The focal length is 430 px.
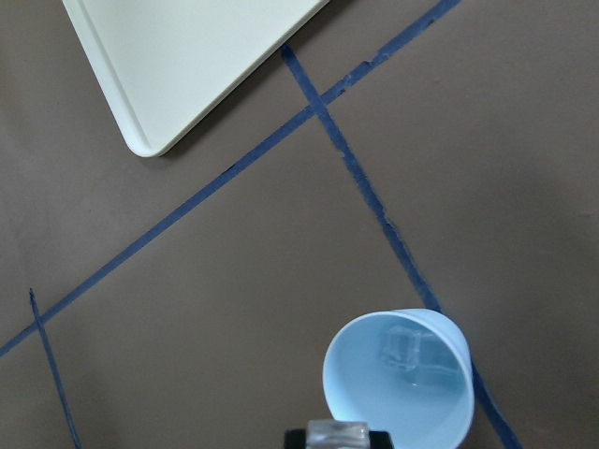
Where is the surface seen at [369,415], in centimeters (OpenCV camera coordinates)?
(3.9, 11.1, 24.8)

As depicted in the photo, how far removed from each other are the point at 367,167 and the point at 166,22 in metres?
0.249

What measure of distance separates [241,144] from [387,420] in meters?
0.239

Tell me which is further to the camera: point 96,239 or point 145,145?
point 96,239

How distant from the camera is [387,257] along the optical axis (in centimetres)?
30.9

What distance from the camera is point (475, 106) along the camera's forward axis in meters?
0.285

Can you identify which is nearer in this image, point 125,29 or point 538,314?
point 538,314

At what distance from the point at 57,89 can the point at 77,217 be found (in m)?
0.150

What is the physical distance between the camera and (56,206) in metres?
0.480

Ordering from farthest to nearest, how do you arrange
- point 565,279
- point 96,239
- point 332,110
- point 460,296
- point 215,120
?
1. point 96,239
2. point 215,120
3. point 332,110
4. point 460,296
5. point 565,279

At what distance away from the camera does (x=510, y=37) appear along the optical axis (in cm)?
27.6

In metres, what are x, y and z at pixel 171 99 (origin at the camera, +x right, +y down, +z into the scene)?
(-0.120, -0.115, 0.403)

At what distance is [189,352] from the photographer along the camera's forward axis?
0.389 meters

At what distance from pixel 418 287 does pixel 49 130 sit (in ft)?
1.443

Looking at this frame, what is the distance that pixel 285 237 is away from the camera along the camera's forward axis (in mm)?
347

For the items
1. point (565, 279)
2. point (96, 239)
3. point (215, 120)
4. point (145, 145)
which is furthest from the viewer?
point (96, 239)

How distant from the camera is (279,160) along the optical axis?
351 mm

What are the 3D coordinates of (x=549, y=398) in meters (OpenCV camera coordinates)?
(0.151, 0.106, 0.260)

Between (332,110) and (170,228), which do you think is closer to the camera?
(332,110)

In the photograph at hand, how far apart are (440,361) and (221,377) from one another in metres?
0.188

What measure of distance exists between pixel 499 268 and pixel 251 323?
0.195 metres

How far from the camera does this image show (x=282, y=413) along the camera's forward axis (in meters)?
0.344

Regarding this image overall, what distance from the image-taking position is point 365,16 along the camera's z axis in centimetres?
32.1
